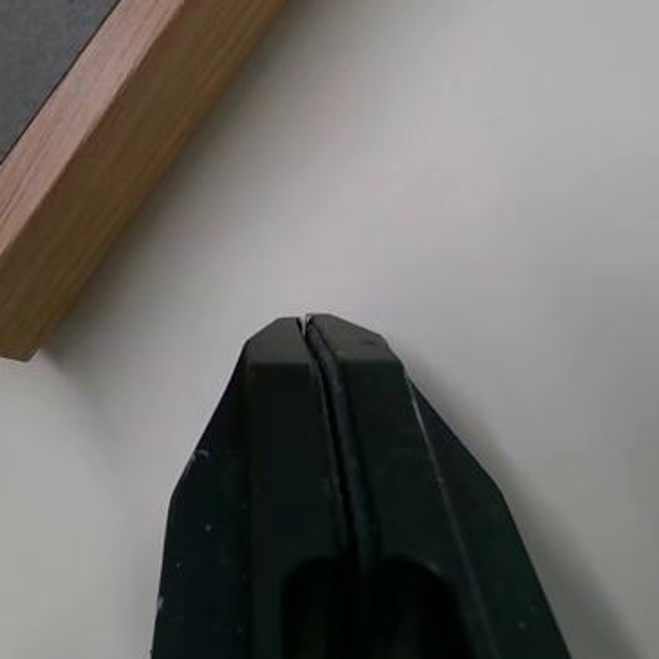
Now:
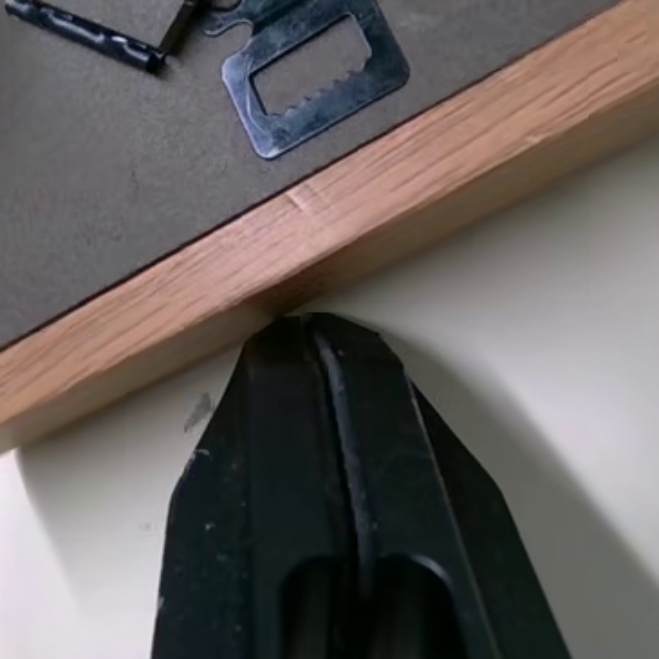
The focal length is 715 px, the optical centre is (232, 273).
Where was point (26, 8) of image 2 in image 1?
moved
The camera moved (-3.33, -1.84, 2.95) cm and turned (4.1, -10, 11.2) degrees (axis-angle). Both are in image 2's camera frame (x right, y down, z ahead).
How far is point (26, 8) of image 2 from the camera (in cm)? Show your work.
In image 1: it moved, so can't triangulate
Depth by eye ≈ 10.4 cm
